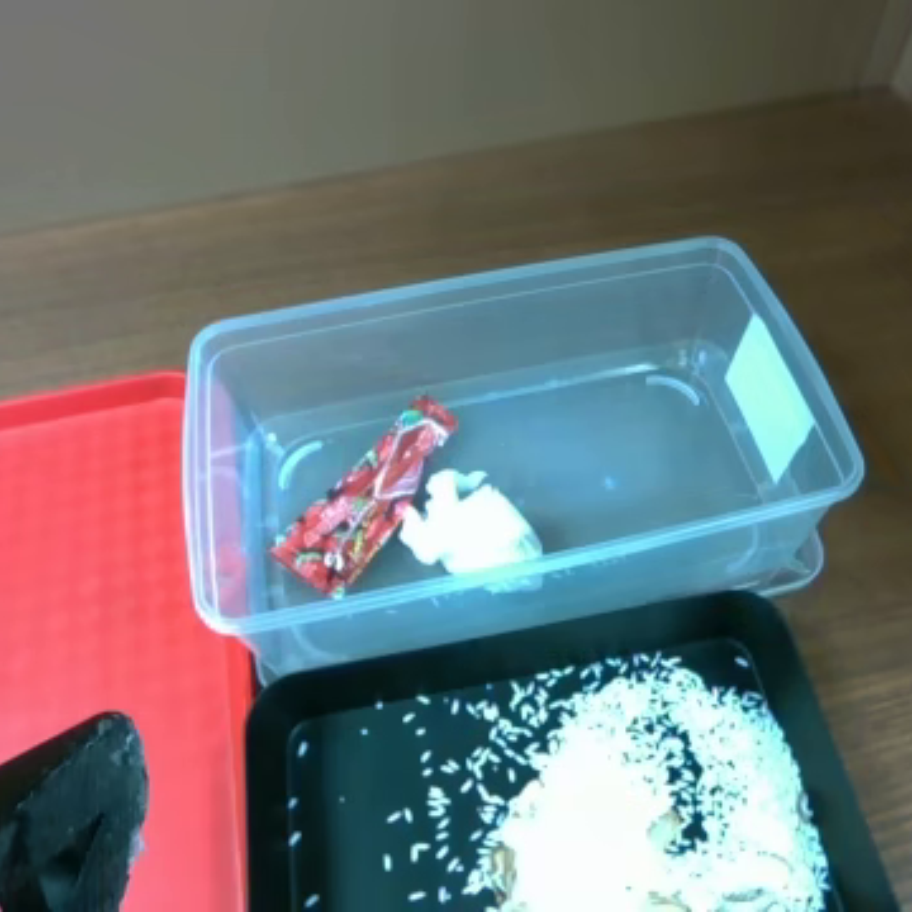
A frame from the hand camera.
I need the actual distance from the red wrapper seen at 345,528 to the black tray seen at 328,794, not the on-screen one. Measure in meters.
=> 0.14
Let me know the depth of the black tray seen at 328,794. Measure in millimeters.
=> 399
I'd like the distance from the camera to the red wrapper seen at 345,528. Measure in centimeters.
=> 46
